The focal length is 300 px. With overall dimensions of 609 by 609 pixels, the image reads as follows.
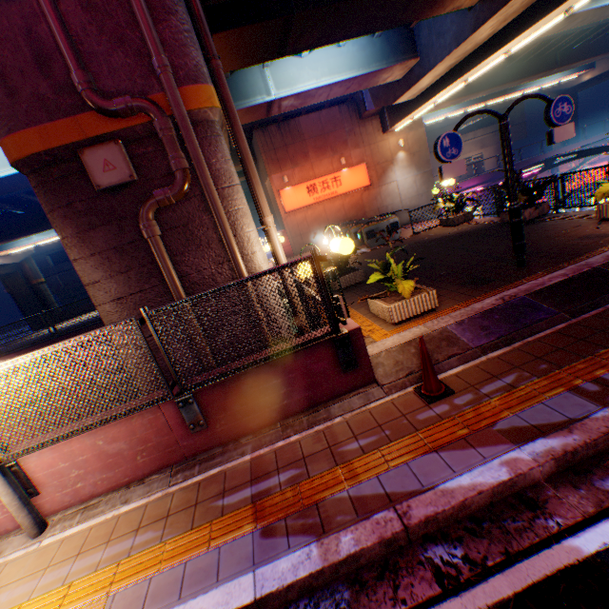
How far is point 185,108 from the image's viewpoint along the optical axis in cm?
454

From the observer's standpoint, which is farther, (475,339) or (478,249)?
(478,249)

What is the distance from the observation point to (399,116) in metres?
19.6

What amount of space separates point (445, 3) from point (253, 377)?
45.2 ft

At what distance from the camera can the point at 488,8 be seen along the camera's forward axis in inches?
411

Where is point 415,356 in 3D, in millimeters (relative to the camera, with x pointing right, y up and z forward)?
(1786, -836, 4906)

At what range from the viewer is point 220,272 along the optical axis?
5.39 metres

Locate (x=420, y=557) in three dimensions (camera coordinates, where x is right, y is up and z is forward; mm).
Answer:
(982, -2146, 2586)

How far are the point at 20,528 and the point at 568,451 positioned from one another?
21.8 ft

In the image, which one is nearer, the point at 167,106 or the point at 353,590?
the point at 353,590

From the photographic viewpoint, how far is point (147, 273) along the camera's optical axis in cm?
516

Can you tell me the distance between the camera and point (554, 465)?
285 centimetres

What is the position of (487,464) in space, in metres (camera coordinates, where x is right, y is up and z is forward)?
(1.78, -1.56, 2.96)

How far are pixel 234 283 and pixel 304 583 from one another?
120 inches

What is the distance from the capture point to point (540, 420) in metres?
3.24

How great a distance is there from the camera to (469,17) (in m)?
11.2

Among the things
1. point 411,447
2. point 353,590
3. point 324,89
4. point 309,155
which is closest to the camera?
point 353,590

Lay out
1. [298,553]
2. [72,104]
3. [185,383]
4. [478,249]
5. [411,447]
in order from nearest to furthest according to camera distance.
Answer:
[298,553]
[411,447]
[185,383]
[72,104]
[478,249]

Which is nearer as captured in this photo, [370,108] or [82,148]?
[82,148]

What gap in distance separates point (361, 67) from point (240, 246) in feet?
44.4

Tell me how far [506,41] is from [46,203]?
16.1 meters

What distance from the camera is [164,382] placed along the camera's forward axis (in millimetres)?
3918

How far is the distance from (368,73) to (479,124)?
47023mm
